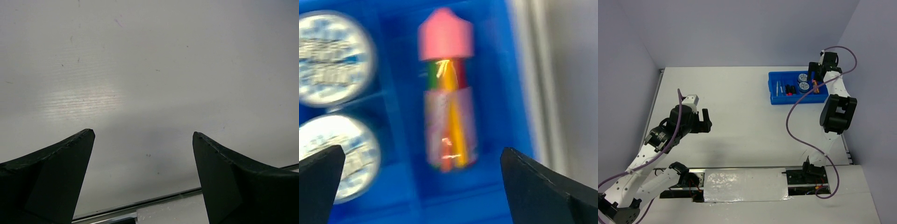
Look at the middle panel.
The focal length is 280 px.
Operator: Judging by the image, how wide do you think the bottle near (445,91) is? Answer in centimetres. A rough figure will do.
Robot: 4
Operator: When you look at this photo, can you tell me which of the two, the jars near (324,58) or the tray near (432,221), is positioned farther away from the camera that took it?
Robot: tray
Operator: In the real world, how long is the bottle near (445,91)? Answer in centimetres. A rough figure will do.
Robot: 13
